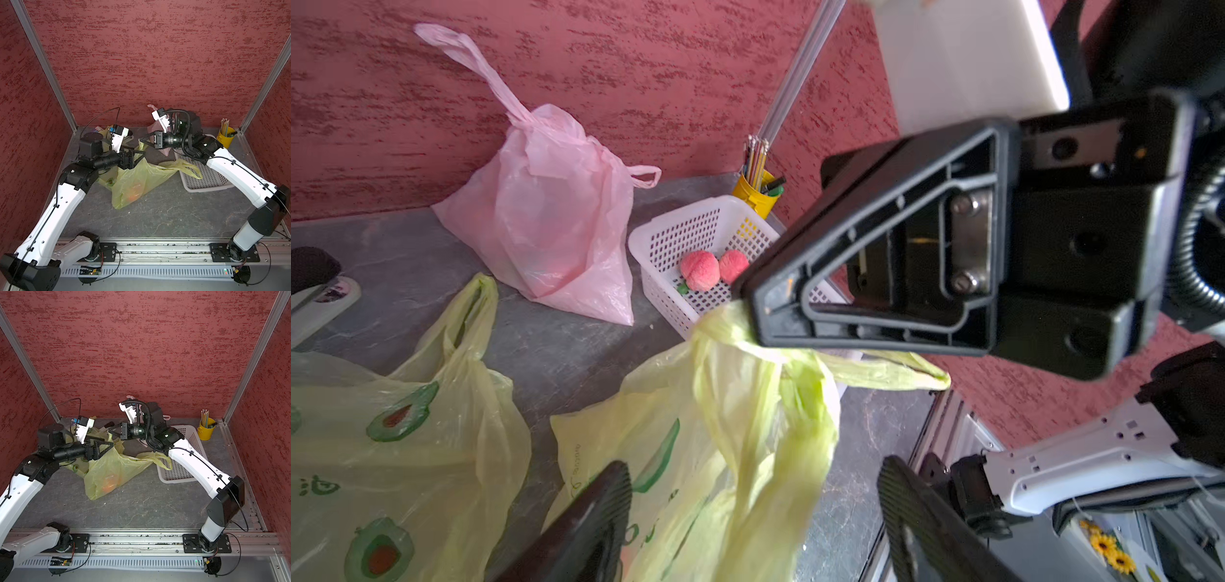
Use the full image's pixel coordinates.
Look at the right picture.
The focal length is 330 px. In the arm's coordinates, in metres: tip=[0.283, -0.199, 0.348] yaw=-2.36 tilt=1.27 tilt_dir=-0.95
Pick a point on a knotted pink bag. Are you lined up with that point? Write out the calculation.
Knotted pink bag: at (549, 211)
Where the gripper would land, going straight down: (598, 577)
Error right in the picture ≈ -0.164 m
Error up in the picture ≈ 0.301 m
Picture right, in the arm's axes = (cos(yaw), sin(yaw)) = (cos(-2.36), sin(-2.36)) = (-0.710, -0.704)
Picture up, in the arm's axes = (-sin(yaw), cos(yaw)) = (0.704, -0.710)
Move = error right × picture right + error up × picture up = -0.164 × (-0.710, -0.704) + 0.301 × (0.704, -0.710) = (0.328, -0.098) m
New position = tip + move = (0.283, -0.199) + (0.328, -0.098) = (0.611, -0.297) m
Distance to move = √(0.328² + (-0.098)²) = 0.342 m
Lined up (within 0.02 m)? 0.342 ≥ 0.02, so no
